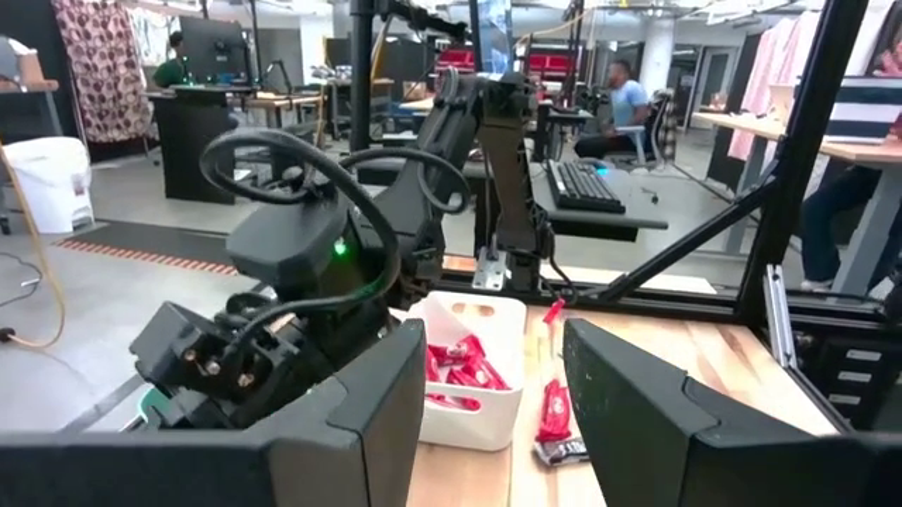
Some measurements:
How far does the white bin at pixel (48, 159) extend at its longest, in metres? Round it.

0.6

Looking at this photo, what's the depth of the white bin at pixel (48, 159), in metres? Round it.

3.1

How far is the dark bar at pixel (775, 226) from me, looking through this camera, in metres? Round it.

0.7

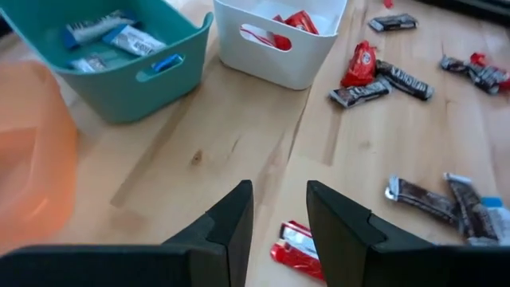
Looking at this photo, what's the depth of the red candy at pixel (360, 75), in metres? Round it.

0.3

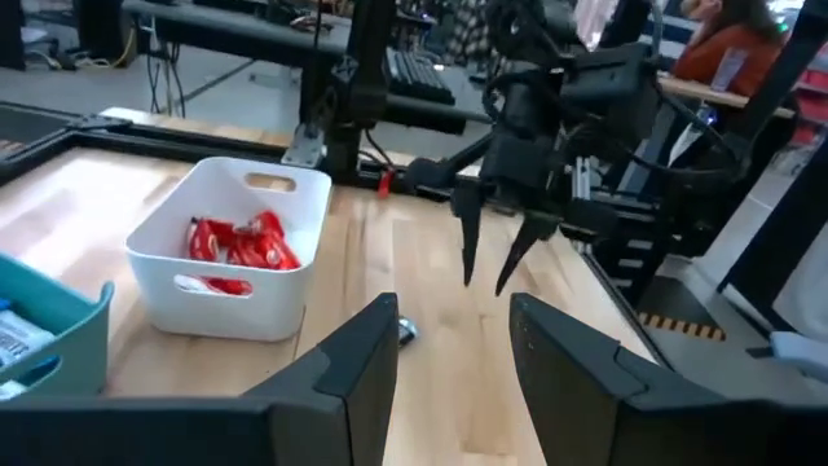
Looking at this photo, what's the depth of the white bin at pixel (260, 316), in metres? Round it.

0.3

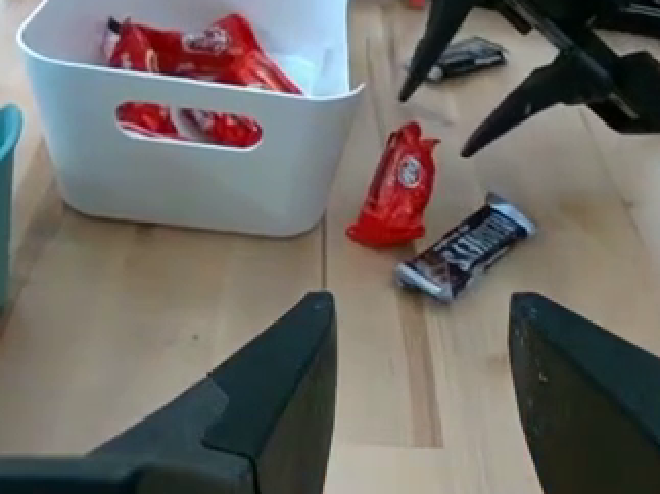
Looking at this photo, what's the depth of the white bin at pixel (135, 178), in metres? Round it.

0.3

